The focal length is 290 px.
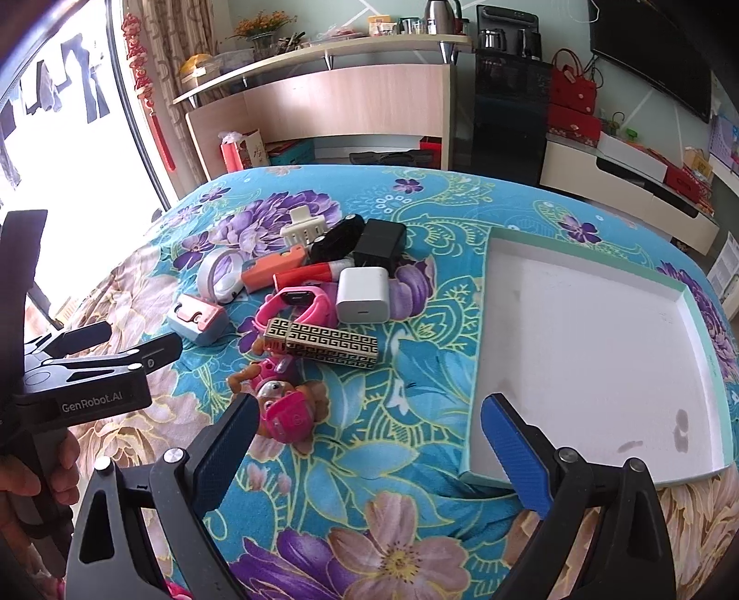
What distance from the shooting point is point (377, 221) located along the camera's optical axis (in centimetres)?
27.4

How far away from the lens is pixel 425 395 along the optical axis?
18.3cm

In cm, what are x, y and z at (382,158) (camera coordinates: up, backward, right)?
(60.5, -95.4, 5.3)

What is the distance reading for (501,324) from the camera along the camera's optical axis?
0.691ft

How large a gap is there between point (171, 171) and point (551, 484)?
66.61 inches

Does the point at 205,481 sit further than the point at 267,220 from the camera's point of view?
No

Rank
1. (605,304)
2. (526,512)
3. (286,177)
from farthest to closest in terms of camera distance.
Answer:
(286,177)
(605,304)
(526,512)

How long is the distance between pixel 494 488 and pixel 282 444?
0.139 metres

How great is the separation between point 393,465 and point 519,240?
23.5 centimetres

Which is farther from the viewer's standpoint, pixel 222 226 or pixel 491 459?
pixel 222 226

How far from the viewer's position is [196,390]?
7.64 inches

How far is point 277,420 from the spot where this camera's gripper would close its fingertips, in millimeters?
60

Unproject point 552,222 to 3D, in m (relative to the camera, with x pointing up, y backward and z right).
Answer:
(0.122, -0.294, 0.237)

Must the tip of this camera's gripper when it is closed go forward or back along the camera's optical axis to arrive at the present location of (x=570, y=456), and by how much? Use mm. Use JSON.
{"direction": "back", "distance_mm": 66}

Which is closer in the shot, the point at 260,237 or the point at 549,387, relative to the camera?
the point at 549,387

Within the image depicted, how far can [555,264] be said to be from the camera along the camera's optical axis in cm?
24.7

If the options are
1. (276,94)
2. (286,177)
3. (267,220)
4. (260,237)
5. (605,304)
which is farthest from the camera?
(276,94)

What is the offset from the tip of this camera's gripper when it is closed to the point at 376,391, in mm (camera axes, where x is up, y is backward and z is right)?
(-14, -60, 4)

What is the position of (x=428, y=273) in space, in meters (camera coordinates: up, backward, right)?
(0.041, -0.261, 0.057)

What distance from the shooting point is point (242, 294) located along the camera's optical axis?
26.7 centimetres

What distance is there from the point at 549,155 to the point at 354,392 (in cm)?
130.9

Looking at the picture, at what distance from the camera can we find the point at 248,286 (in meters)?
0.257

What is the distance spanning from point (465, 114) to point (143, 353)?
1.578 m

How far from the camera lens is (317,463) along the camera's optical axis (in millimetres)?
159

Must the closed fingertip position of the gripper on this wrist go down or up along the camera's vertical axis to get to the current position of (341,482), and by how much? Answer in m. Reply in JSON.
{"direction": "down", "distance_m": 0.063}

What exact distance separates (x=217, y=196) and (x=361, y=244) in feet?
1.195

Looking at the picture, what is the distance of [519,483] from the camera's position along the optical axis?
0.071 m
